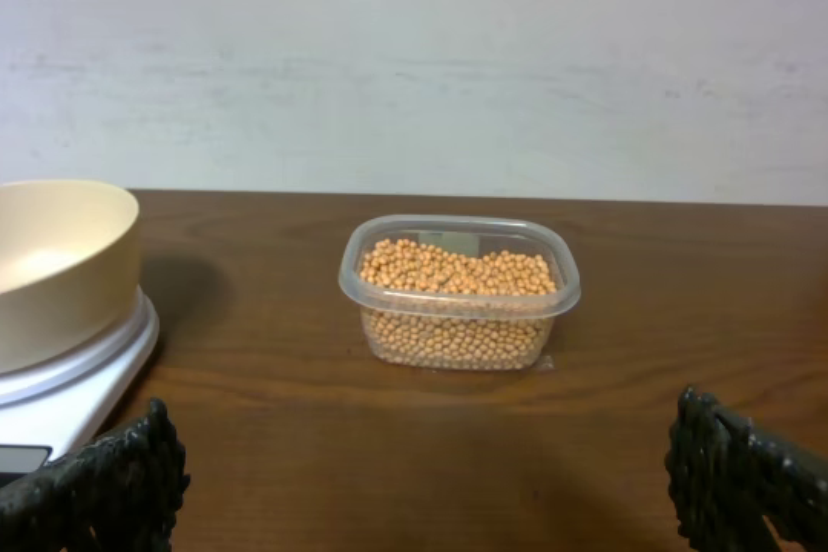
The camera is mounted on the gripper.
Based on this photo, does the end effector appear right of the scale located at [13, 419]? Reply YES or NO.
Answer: YES
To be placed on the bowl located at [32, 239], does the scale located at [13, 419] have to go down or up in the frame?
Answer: up
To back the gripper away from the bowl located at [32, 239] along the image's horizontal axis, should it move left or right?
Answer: right
